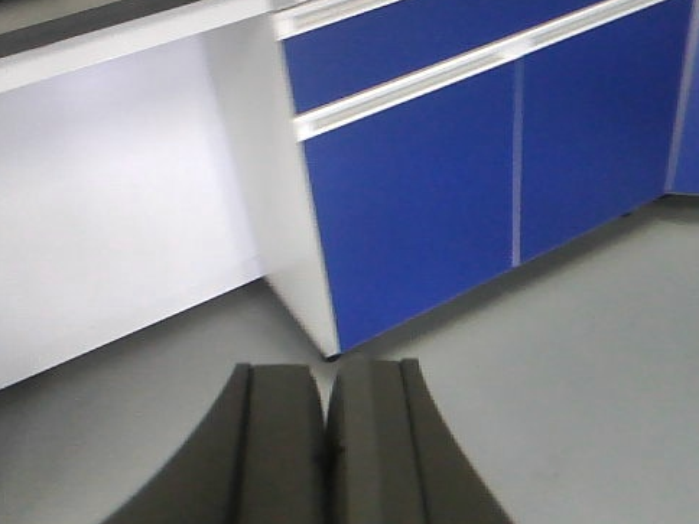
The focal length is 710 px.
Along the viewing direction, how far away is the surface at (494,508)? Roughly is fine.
~0.08 m
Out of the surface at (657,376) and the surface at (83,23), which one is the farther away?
the surface at (657,376)
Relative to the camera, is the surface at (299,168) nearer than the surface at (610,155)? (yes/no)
yes
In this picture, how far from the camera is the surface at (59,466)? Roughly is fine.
~1.21 m
